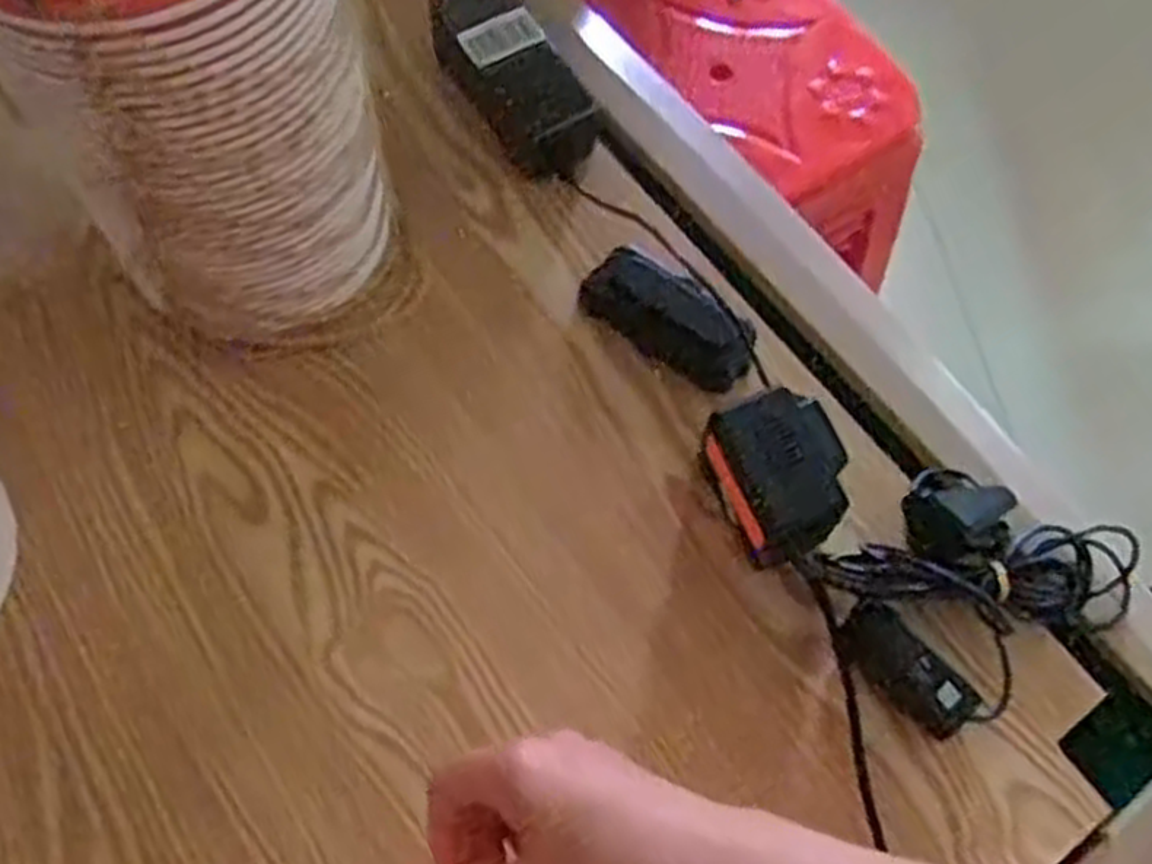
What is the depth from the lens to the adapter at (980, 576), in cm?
59.8
